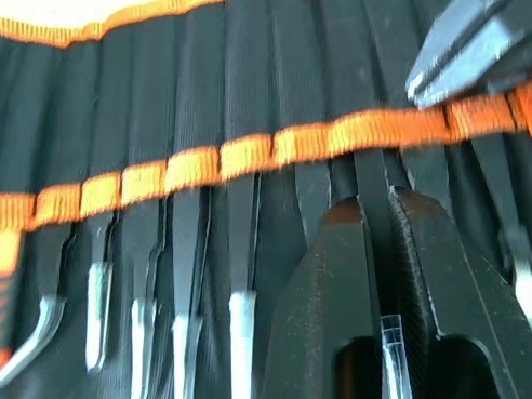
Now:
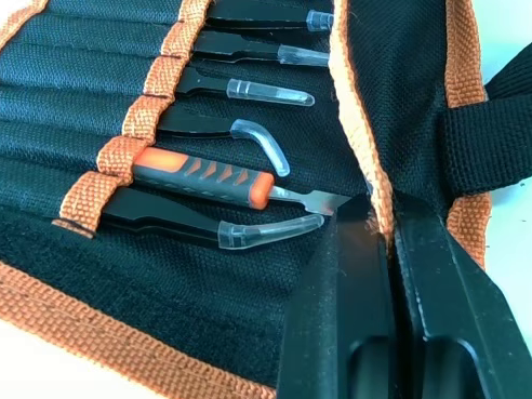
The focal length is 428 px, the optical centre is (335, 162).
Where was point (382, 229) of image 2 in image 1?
moved
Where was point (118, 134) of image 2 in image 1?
out of view
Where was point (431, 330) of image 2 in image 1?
on the gripper
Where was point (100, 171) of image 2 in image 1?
out of view
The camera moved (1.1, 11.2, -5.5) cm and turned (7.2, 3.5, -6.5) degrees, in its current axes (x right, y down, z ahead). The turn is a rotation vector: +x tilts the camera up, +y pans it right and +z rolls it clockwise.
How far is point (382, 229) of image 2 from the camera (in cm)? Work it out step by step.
In image 1: it moved, so can't triangulate
Depth ≈ 8.0 cm
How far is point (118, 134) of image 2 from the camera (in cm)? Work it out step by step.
In image 1: out of view, so can't triangulate
Depth ≈ 11.4 cm
